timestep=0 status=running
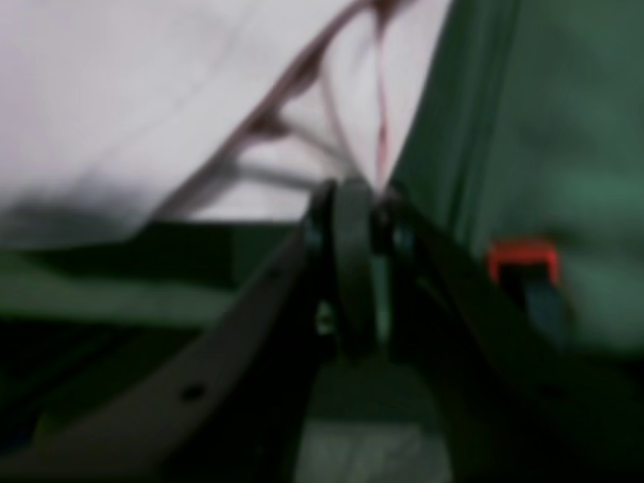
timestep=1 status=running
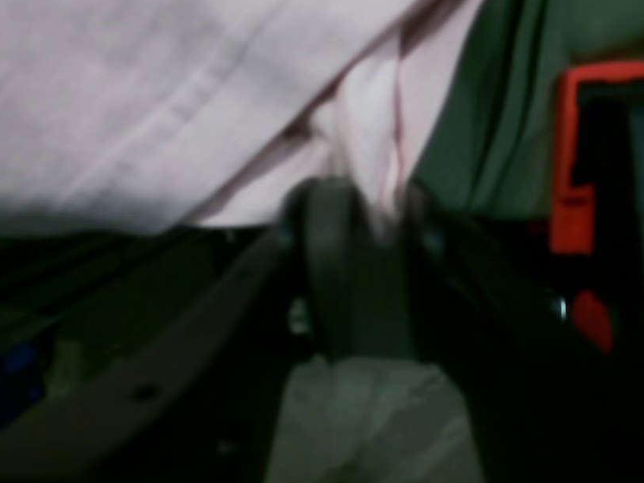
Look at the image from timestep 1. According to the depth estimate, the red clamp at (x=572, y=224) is 5 inches from the camera.
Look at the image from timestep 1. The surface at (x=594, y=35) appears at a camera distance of 4 inches.
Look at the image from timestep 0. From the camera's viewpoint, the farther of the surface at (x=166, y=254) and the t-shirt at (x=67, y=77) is the surface at (x=166, y=254).
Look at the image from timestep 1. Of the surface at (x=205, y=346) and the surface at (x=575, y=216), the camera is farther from the surface at (x=575, y=216).
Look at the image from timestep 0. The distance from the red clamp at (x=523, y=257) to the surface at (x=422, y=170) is 2 inches.
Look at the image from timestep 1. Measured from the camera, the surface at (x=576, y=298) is 5 inches away.
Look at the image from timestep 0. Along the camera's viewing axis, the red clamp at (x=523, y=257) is 7 inches out.
